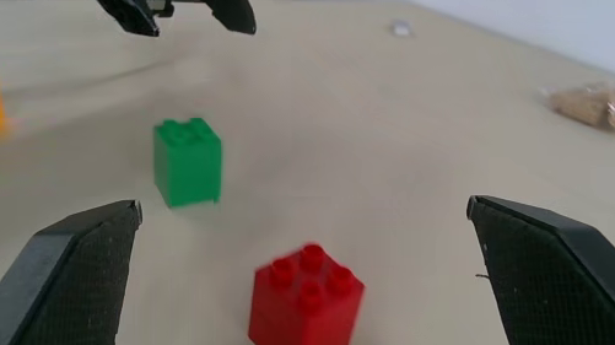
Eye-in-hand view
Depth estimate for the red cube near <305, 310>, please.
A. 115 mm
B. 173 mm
B

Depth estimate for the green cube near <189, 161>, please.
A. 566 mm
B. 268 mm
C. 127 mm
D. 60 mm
B

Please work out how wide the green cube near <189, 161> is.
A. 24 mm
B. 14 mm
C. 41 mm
C

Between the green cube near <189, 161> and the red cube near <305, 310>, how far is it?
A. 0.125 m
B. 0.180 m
A

